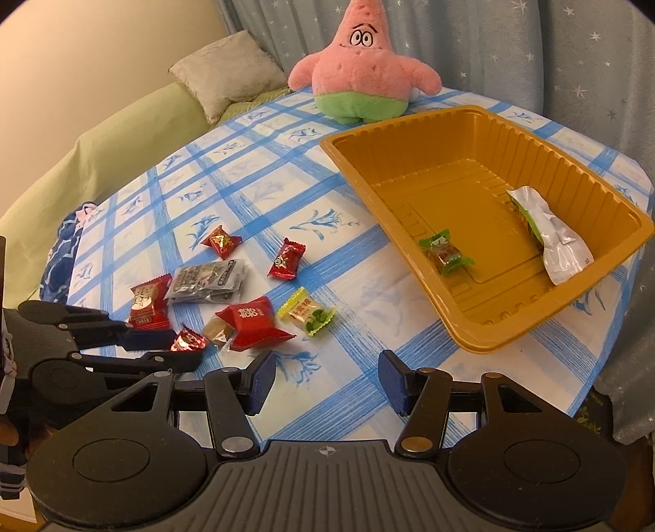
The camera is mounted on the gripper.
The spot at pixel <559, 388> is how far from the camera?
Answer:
0.158 m
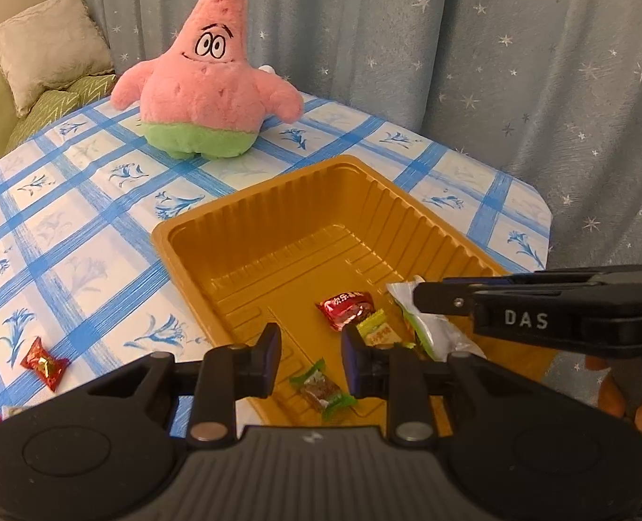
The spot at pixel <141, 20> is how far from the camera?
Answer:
0.839 m
